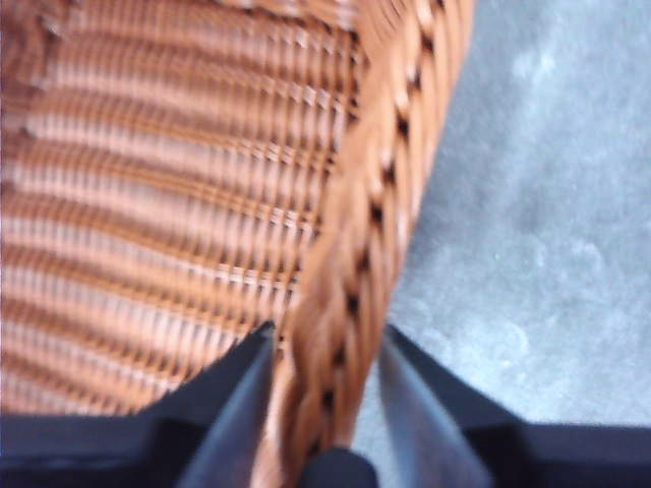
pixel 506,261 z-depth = 5.7 in
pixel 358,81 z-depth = 5.6 in
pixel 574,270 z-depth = 5.6 in
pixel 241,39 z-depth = 6.0 in
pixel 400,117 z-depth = 3.7 in
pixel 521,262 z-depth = 5.7 in
